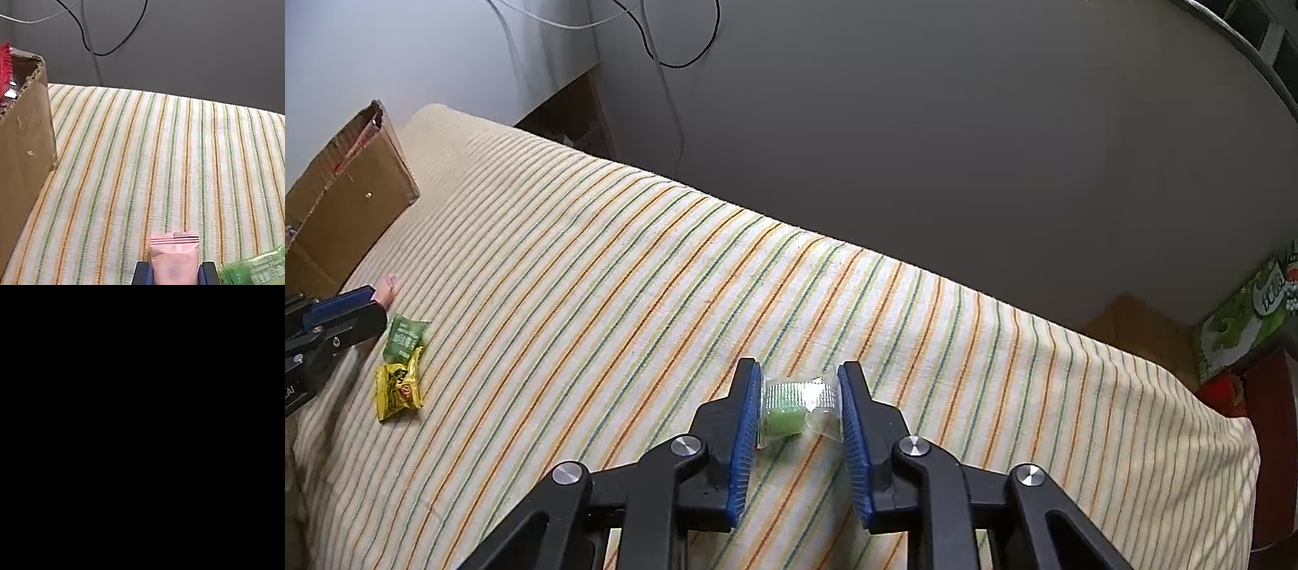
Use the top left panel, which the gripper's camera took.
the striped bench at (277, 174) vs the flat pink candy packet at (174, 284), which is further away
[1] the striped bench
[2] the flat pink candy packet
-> [1]
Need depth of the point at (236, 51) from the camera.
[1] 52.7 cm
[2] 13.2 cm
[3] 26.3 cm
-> [1]
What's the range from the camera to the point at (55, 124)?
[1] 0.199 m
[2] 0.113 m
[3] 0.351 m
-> [1]
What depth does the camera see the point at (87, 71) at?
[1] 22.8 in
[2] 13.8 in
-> [1]
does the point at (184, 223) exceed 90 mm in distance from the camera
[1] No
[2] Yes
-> [2]
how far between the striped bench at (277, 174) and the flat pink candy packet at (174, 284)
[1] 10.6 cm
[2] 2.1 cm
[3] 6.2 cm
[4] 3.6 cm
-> [1]
